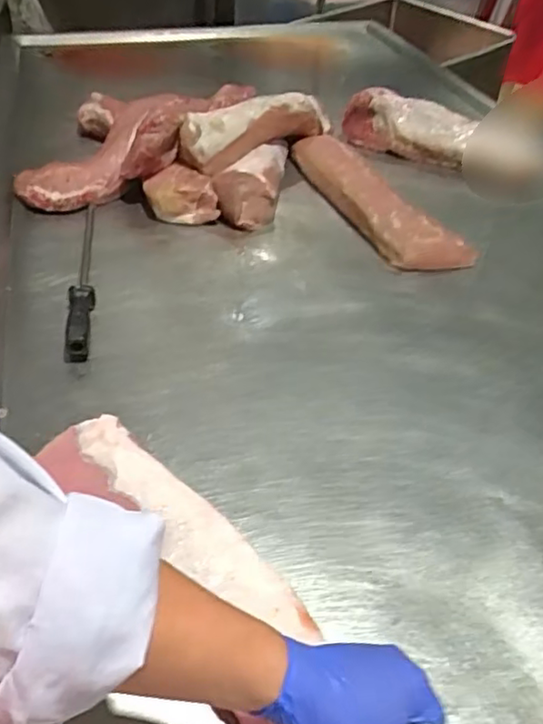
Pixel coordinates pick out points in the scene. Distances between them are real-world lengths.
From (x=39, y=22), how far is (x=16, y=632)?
222.7 cm

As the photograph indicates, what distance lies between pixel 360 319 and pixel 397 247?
0.18 metres

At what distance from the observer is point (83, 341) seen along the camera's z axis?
2.561 ft

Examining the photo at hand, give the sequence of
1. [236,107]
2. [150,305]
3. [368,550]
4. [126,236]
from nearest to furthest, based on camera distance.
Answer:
[368,550] < [150,305] < [126,236] < [236,107]

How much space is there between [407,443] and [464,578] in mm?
174

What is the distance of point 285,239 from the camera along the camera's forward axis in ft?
3.52

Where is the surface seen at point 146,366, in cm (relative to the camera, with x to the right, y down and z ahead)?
(-15.9, 0.6, 80.1)

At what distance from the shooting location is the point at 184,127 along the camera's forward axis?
42.45 inches

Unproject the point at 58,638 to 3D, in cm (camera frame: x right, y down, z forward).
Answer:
(-10.4, 13.5, 30.6)

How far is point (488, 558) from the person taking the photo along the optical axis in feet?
2.03

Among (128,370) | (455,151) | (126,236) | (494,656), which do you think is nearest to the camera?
(494,656)

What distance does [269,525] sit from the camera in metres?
0.63

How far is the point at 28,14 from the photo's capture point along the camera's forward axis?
6.705 feet

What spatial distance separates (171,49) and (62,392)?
1.35 m

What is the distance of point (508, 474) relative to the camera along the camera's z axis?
0.70 meters

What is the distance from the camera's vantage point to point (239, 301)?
92.5 cm

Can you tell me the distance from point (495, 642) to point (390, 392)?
0.32 metres

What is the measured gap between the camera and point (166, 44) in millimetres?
1778

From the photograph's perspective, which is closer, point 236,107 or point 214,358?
point 214,358

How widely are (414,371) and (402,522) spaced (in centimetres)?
24.6

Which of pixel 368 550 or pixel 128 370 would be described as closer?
pixel 368 550

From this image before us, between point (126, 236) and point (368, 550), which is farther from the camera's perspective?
point (126, 236)

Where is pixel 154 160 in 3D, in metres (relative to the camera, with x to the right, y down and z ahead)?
(-0.200, -0.342, 1.065)
